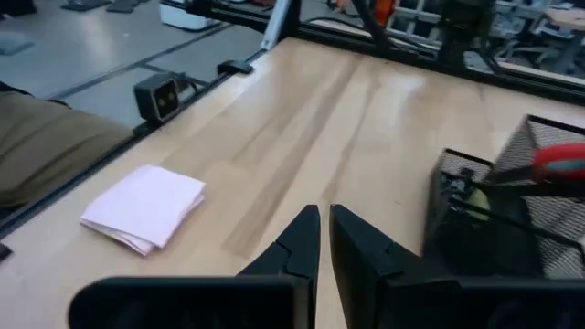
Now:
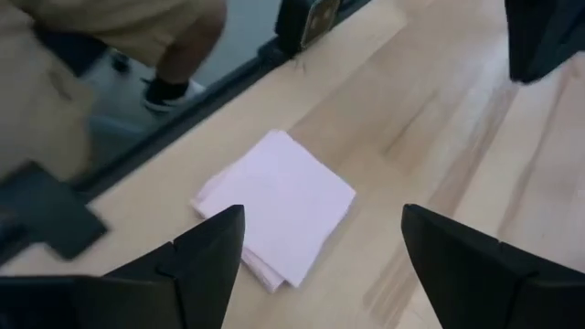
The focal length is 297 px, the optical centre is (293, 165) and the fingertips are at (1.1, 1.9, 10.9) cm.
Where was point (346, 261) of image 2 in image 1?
[206, 225]
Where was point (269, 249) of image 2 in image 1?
[136, 227]
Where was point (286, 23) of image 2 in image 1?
[144, 108]
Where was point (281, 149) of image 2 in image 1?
[147, 173]
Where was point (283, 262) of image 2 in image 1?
[148, 231]
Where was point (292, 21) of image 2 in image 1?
[146, 105]
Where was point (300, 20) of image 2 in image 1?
[149, 103]
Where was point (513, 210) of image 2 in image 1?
[341, 169]
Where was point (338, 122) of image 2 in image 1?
[196, 153]
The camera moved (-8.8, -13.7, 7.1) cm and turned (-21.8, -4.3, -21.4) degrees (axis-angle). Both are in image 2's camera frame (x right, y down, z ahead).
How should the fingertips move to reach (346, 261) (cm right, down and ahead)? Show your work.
Match in image 1: (206, 225)
Lens distortion: small
With the camera's turn undone = (206, 225) rotated by (21.8, 4.3, 21.4) degrees = (234, 81)
Shift in y = 81 - 261 = -180 px
Pixels from centre = 81 - 165 = -84 px
Depth = (focal length * move down - pixels from centre * move ahead) / shift = (297 * (-13.7) - (-84) * 7.1) / (-180) = (-4068.9 - (-596.4)) / (-180) = -3472.5 / (-180) = 19.3 cm
Right of the camera = (x - centre x) * depth / focal length = (346 - 293) * 19.3 / 297 = 3.4 cm
Down from the camera = (y - centre y) * depth / focal length = (261 - 165) * 19.3 / 297 = 6.2 cm
From the fingertips = (right, down, depth) - fingertips = (3.4, 6.2, 19.3) - (1.1, 1.9, 10.9) = (2.3, 4.3, 8.4) cm
If I closed now, would that point be between the fingertips? no
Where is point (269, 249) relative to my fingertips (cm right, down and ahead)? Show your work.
Match in image 1: (136, 227)
Lens distortion: small
With the camera's turn undone = (136, 227) rotated by (21.8, 4.3, 21.4) degrees = (169, 57)
Shift in y = 57 - 249 = -192 px
Pixels from centre = 57 - 165 = -108 px
Depth = (focal length * move down - pixels from centre * move ahead) / shift = (297 * (-13.7) - (-108) * 7.1) / (-192) = (-4068.9 - (-766.8)) / (-192) = -3302.1 / (-192) = 17.2 cm
Right of the camera = (x - centre x) * depth / focal length = (269 - 293) * 17.2 / 297 = -1.4 cm
Down from the camera = (y - centre y) * depth / focal length = (249 - 165) * 17.2 / 297 = 4.9 cm
From the fingertips = (right, down, depth) - fingertips = (-1.4, 4.9, 17.2) - (1.1, 1.9, 10.9) = (-2.5, 3.0, 6.3) cm
If I closed now, would that point be between the fingertips? no
